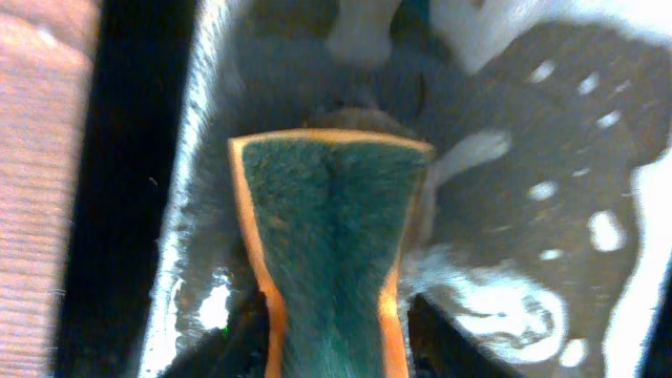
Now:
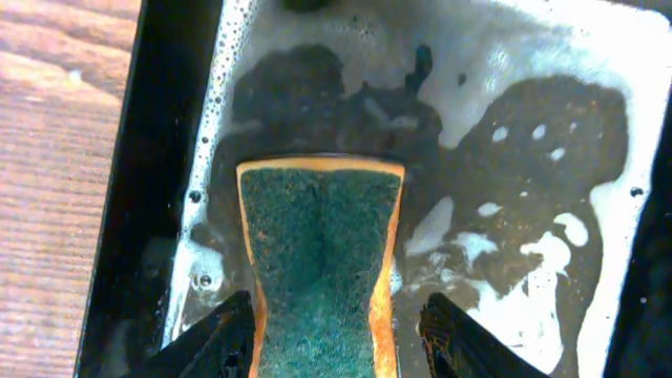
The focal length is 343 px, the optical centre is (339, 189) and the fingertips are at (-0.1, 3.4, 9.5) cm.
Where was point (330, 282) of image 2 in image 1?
[343, 270]
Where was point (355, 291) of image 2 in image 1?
[367, 280]
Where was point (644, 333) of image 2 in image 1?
out of view
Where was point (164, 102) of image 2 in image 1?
[144, 63]
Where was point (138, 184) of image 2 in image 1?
[112, 154]
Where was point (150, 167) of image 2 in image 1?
[128, 135]
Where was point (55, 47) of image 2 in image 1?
out of view
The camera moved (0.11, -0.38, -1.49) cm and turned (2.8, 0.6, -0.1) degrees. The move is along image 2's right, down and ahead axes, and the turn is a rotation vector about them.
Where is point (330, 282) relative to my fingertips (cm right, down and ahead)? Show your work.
In image 1: (343, 270)
Lens distortion: small
With the camera's turn undone = (343, 270) rotated by (-2.8, -0.6, 0.1) degrees = (339, 288)
Disparity in x = 339 - 330 = 9 px, too small to triangulate
Depth ≈ 10.2 cm
Right of the camera = (x - centre x) × depth / focal length = (330 - 339) × 10.2 / 343 = -0.3 cm
Down from the camera = (y - centre y) × depth / focal length = (282 - 189) × 10.2 / 343 = 2.8 cm
Offset = (right, down, depth) - fingertips = (-0.3, 2.8, 10.2) - (-0.1, 3.4, 9.5) = (-0.2, -0.6, 0.7) cm
Is that point where the fingertips would close? maybe
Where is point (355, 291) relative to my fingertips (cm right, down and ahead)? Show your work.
In image 1: (367, 280)
Lens distortion: small
With the camera's turn undone = (367, 280) rotated by (-2.8, -0.6, 0.1) degrees = (364, 298)
Disparity in x = 364 - 355 = 9 px, too small to triangulate
Depth ≈ 10.3 cm
Right of the camera = (x - centre x) × depth / focal length = (355 - 339) × 10.3 / 343 = 0.5 cm
Down from the camera = (y - centre y) × depth / focal length = (291 - 189) × 10.3 / 343 = 3.1 cm
Offset = (right, down, depth) - fingertips = (0.5, 3.1, 10.3) - (-0.1, 3.4, 9.5) = (0.6, -0.3, 0.8) cm
Is that point where the fingertips would close? maybe
